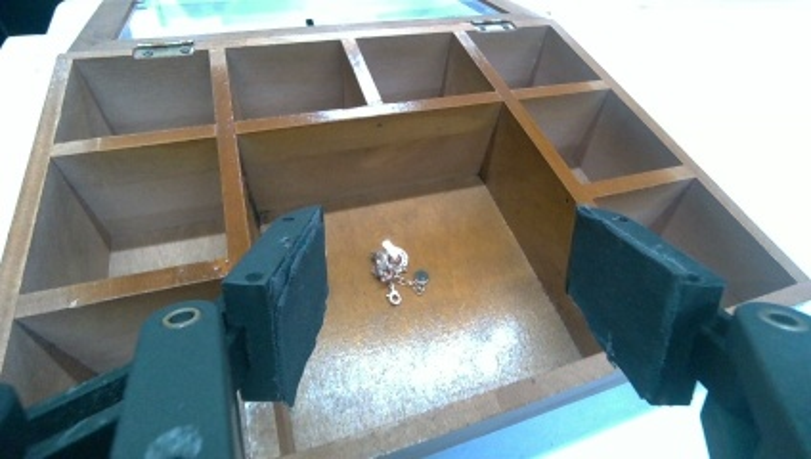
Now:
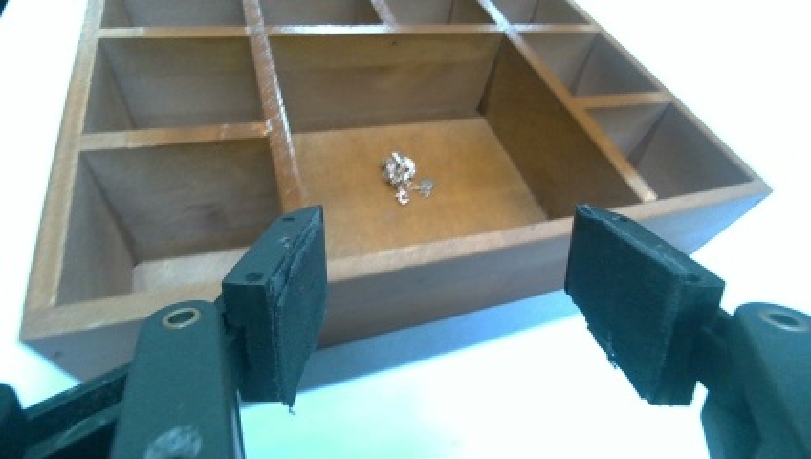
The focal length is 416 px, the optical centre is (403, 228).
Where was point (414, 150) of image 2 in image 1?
[407, 233]
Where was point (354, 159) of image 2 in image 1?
[342, 250]
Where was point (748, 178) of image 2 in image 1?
[793, 280]
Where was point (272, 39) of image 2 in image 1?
[242, 136]
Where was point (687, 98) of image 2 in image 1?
[712, 137]
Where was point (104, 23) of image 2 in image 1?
[59, 137]
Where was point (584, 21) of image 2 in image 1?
[594, 77]
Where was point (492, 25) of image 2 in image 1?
[490, 94]
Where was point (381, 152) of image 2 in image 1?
[371, 239]
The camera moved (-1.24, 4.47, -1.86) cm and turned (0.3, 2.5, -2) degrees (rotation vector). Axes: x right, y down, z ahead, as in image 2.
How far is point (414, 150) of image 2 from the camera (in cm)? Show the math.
In image 1: (407, 233)
Lens distortion: small
Corrected for the turn = (407, 233) rotated by (-0.3, -2.5, 2) degrees = (389, 235)
Shift in y = 235 - 150 = 85 px
Pixels from centre = 235 - 228 = 7 px
Depth = (focal length · move down - pixels from centre · move ahead) / shift = (416 · 4.47 - 7 · (-1.86)) / 85 = (1859.52 - (-13.02)) / 85 = 1872.54 / 85 = 22.0 cm
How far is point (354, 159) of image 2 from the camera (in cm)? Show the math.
In image 1: (342, 250)
Lens distortion: small
Corrected for the turn = (342, 250) rotated by (-0.3, -2.5, 2) degrees = (323, 250)
Shift in y = 250 - 159 = 91 px
Pixels from centre = 250 - 228 = 22 px
Depth = (focal length · move down - pixels from centre · move ahead) / shift = (416 · 4.47 - 22 · (-1.86)) / 91 = (1859.52 - (-40.92)) / 91 = 1900.44 / 91 = 20.9 cm
